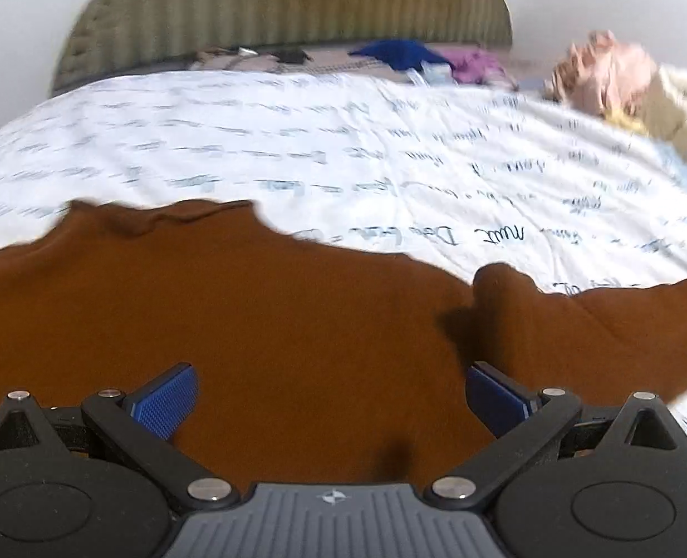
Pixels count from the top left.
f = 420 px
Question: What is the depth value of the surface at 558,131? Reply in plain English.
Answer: The z-distance from the camera to the surface at 558,131 is 0.547 meters.

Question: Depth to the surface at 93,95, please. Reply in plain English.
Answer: From where the picture was taken, the surface at 93,95 is about 0.506 meters away.

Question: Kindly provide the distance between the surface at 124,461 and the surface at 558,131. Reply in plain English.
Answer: A string stretched from the surface at 124,461 to the surface at 558,131 would measure 0.656 meters.

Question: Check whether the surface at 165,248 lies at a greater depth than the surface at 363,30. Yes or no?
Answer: no

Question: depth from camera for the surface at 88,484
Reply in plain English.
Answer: The estimated depth of the surface at 88,484 from the camera is 0.054 meters.

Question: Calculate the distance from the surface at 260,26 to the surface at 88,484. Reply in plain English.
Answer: The real-world distance between the surface at 260,26 and the surface at 88,484 is approximately 1.326 meters.

